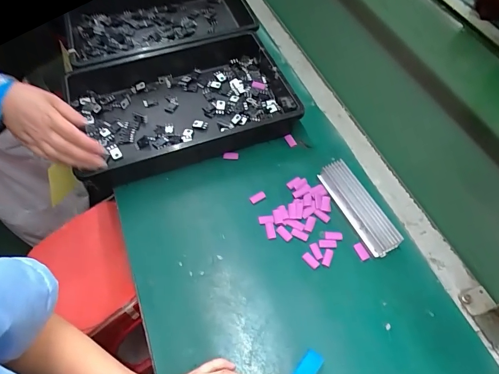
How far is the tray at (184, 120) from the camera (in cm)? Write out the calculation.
Edge pixels: (74, 171), (301, 117)
Actual size ≈ 41.2 cm
Apparent size = √((301 - 74)² + (171 - 117)²) = 233 px
Focal length ≈ 350 px
Depth = focal length × actual size / apparent size = 350 × 41.2 / 233 = 61.9 cm
